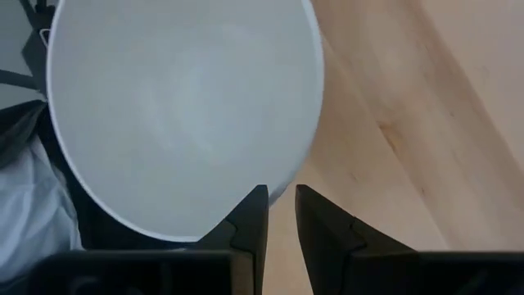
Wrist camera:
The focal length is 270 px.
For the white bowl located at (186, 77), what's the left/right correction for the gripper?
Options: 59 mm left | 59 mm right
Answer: 59 mm left
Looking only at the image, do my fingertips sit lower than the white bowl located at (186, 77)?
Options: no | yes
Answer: yes
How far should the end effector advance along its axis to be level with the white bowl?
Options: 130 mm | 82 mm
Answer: 82 mm
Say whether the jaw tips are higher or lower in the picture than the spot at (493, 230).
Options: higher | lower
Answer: higher
